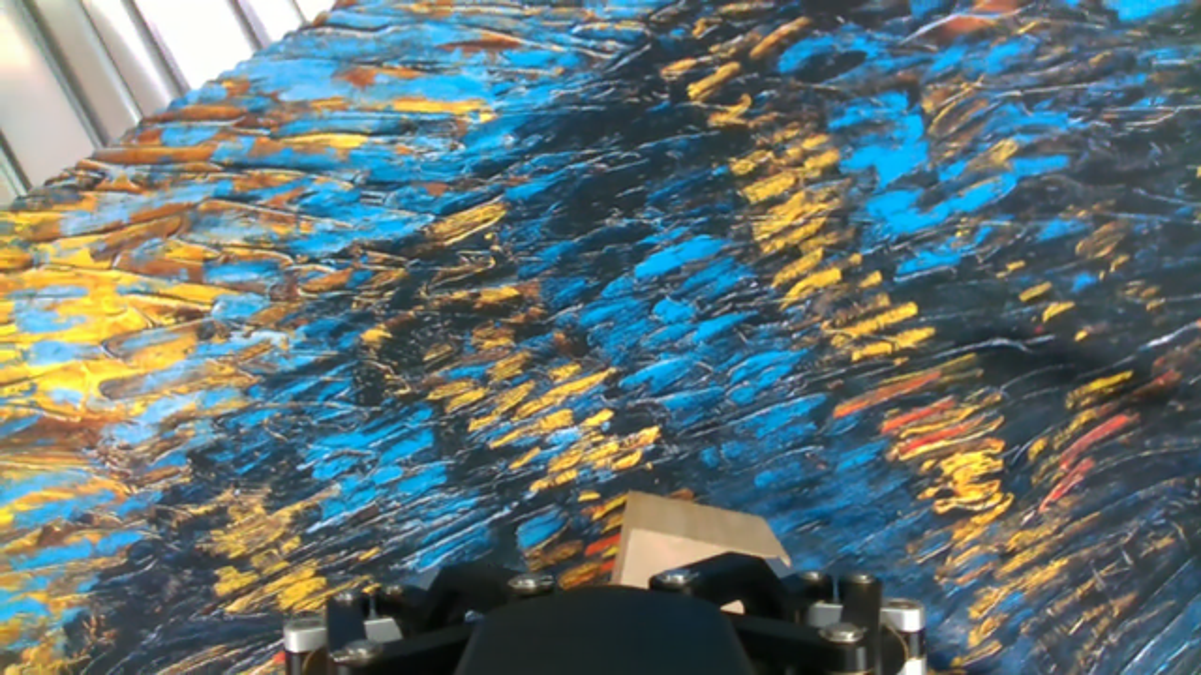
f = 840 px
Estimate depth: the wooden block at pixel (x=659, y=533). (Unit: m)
0.308 m.

